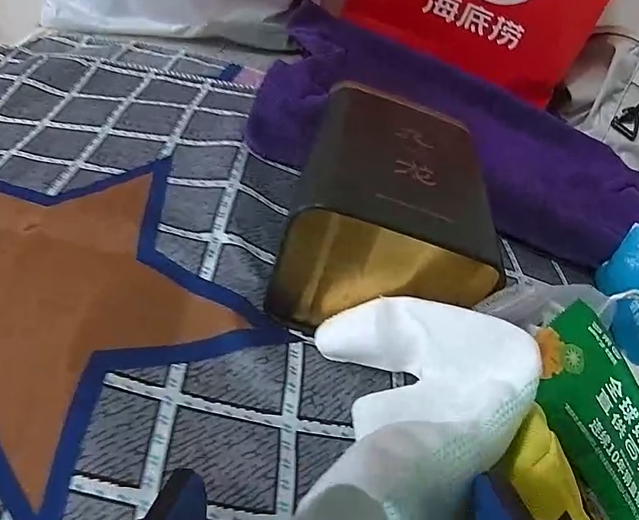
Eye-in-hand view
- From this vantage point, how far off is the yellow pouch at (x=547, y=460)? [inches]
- 4.2 in.
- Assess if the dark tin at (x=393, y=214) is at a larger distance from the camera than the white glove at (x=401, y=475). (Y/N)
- Y.
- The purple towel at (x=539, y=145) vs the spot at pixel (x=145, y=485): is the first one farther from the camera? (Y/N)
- Y.
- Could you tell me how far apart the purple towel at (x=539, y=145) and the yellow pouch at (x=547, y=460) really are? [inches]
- 15.5 in.
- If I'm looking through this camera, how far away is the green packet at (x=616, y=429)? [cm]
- 14.7 cm.
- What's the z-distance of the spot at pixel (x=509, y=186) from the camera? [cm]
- 27.0 cm.
